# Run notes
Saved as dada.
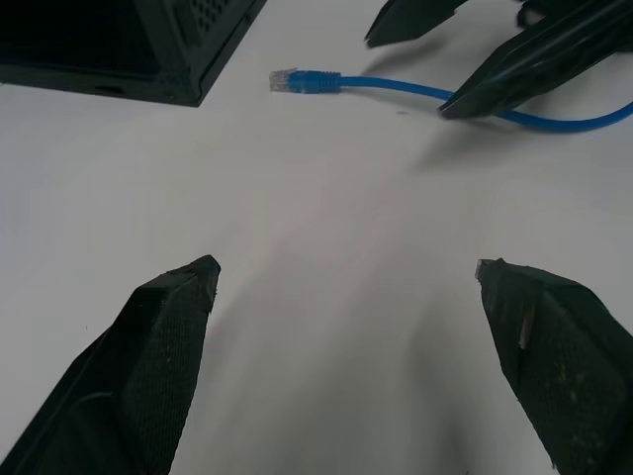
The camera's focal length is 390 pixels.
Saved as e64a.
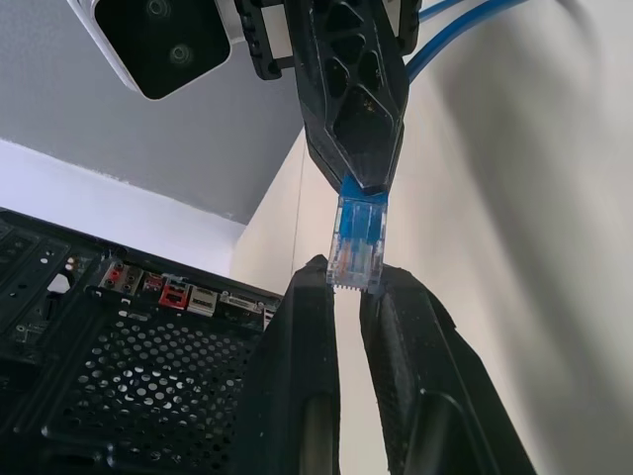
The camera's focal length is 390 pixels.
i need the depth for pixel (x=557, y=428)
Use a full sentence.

The estimated depth of pixel (x=557, y=428) from the camera is 13.4 centimeters.

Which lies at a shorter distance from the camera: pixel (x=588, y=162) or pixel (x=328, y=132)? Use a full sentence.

Of pixel (x=588, y=162) and pixel (x=328, y=132), the camera is closer to pixel (x=328, y=132).

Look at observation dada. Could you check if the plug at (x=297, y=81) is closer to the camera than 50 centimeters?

Yes.

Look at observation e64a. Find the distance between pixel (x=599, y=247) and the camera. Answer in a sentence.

The distance between the camera and pixel (x=599, y=247) comes out to 14.2 centimeters.

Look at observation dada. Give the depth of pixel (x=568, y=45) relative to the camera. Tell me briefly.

In camera coordinates, pixel (x=568, y=45) has a depth of 12.9 centimeters.

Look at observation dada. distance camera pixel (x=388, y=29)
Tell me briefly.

The picture puts pixel (x=388, y=29) at a depth of 20.1 centimeters.

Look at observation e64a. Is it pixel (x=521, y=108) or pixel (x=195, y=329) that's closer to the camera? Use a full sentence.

From the camera's viewpoint, the closer of pixel (x=521, y=108) and pixel (x=195, y=329) is pixel (x=521, y=108).

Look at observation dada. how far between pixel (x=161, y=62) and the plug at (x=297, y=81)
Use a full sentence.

Between pixel (x=161, y=62) and the plug at (x=297, y=81), the distance is 7.5 centimeters.

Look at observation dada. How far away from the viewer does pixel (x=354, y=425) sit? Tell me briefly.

The distance between the lens and pixel (x=354, y=425) is 12.8 centimeters.

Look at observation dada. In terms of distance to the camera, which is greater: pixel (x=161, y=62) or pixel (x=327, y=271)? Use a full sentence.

In terms of distance to the camera, between pixel (x=161, y=62) and pixel (x=327, y=271) the larger belongs to pixel (x=161, y=62).

